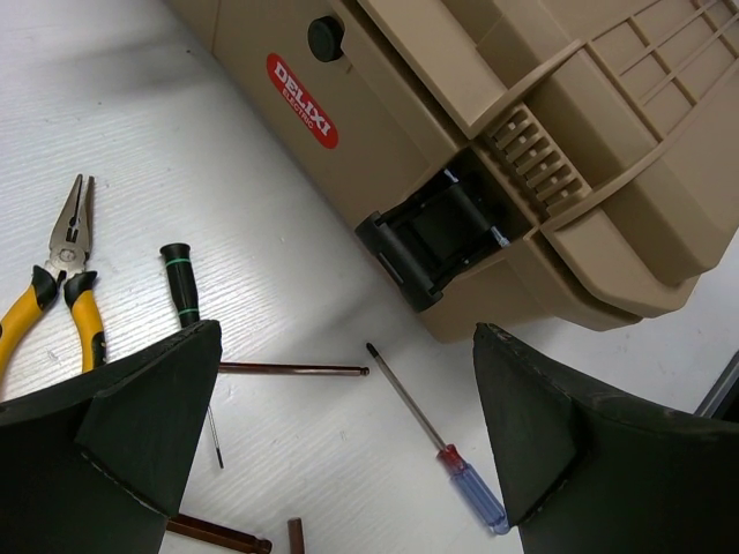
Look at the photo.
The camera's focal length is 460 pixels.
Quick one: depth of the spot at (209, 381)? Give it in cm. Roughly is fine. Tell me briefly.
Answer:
In camera coordinates, the spot at (209, 381) has a depth of 14 centimeters.
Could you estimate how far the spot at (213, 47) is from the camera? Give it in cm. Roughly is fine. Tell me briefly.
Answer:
Looking through the camera, the spot at (213, 47) is about 36 centimeters away.
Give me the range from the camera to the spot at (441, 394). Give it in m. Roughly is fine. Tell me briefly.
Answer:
From where the picture was taken, the spot at (441, 394) is about 0.36 meters away.
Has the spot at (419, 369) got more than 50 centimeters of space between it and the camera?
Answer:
nope
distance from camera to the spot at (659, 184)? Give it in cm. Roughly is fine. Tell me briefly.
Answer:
The z-distance from the camera to the spot at (659, 184) is 19 centimeters.
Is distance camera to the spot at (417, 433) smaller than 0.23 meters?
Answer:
nope
